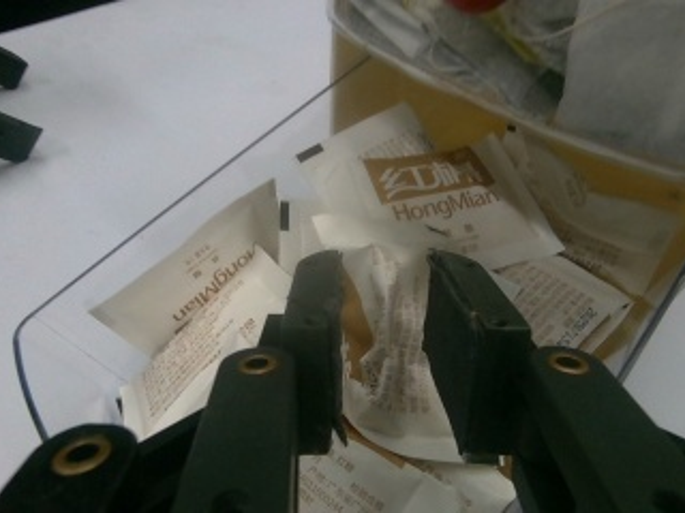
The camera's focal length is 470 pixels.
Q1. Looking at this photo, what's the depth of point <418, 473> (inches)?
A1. 4 in

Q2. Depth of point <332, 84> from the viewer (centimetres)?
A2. 17 cm

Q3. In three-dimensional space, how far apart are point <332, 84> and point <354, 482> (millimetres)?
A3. 128 mm

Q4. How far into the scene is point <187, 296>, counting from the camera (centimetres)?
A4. 15 cm

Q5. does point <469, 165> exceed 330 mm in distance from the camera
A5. No

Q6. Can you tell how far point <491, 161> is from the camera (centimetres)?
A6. 16 cm

